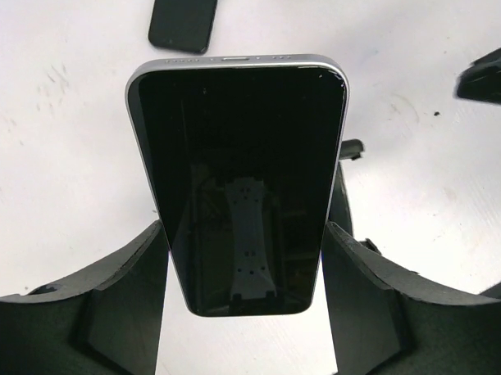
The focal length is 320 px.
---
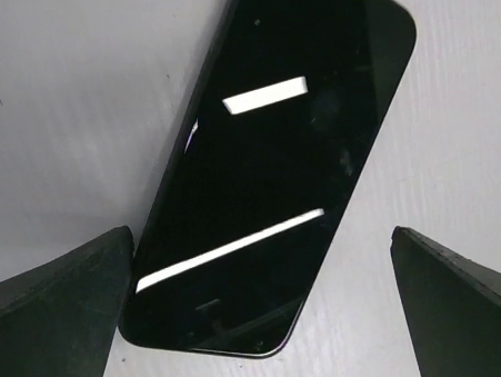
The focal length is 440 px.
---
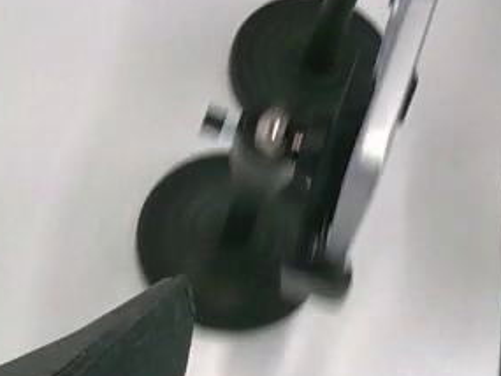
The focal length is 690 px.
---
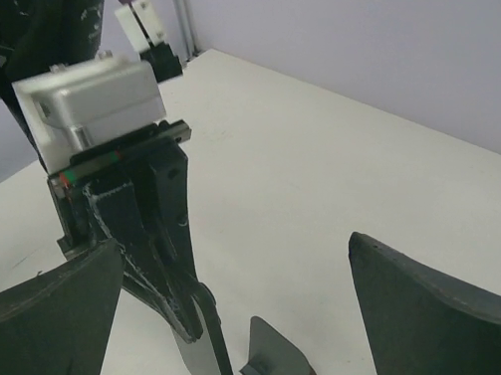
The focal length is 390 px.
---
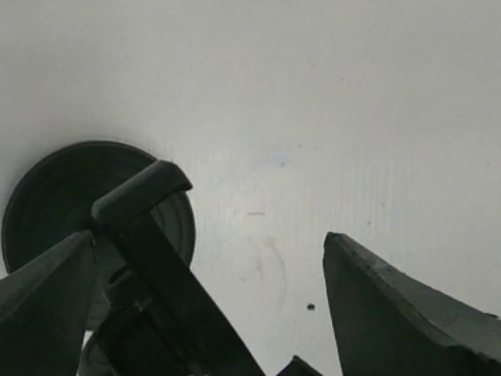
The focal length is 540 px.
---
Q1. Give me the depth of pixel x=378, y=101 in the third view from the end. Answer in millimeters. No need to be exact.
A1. 175 millimeters.

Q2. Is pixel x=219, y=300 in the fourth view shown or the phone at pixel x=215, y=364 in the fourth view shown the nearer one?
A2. The phone at pixel x=215, y=364 in the fourth view shown.

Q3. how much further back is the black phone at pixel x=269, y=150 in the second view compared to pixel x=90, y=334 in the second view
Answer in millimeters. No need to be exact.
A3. 35 millimeters.

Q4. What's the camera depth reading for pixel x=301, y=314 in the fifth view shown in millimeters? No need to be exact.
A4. 367 millimeters.

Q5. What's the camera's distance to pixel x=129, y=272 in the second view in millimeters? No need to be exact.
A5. 148 millimeters.

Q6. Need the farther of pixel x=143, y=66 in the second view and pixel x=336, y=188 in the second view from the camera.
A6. Pixel x=336, y=188 in the second view.

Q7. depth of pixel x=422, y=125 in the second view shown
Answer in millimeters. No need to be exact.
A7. 176 millimeters.

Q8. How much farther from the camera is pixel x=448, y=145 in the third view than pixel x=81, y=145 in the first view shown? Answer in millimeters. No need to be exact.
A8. 77 millimeters.

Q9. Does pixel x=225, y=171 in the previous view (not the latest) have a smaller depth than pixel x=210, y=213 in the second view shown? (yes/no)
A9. No.

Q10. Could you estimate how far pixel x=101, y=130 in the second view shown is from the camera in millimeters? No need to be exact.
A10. 139 millimeters.

